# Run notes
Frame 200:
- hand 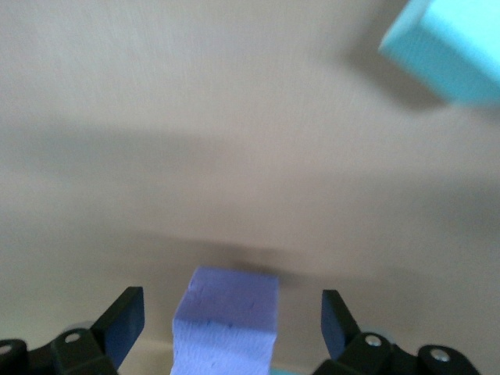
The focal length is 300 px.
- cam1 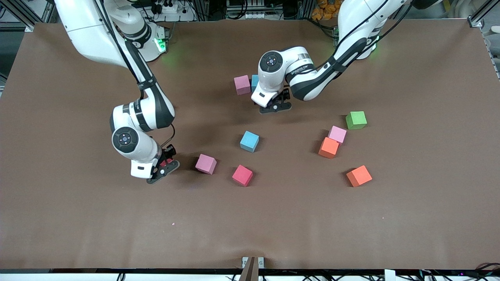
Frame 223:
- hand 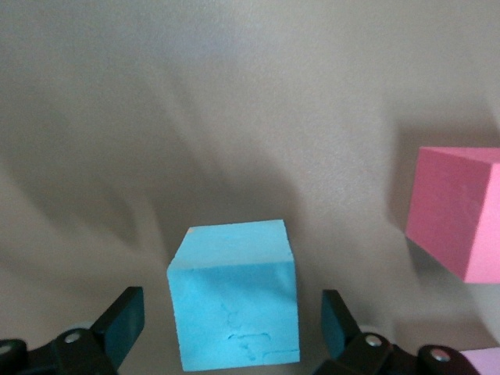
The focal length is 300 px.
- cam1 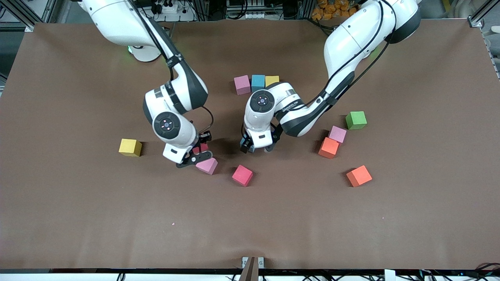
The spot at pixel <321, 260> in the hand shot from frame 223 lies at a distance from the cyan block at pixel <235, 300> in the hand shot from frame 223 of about 8.4 cm.
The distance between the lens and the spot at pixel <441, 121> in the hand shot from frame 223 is 18.4 cm.
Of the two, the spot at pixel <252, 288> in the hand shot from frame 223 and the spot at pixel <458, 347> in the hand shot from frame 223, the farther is the spot at pixel <458, 347> in the hand shot from frame 223.
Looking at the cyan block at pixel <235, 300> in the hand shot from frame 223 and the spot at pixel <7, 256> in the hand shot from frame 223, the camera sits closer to the cyan block at pixel <235, 300> in the hand shot from frame 223.
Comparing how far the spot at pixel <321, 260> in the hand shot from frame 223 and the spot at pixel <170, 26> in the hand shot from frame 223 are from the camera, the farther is the spot at pixel <321, 260> in the hand shot from frame 223.
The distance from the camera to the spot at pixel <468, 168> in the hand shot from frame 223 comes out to 14.7 cm.
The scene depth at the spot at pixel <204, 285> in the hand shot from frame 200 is 18.9 cm.
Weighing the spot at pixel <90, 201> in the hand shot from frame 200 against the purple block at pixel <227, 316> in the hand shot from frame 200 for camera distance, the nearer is the purple block at pixel <227, 316> in the hand shot from frame 200.
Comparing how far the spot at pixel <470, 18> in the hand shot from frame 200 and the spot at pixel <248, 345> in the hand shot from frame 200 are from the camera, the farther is the spot at pixel <248, 345> in the hand shot from frame 200.
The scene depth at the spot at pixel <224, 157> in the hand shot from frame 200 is 19.7 cm.
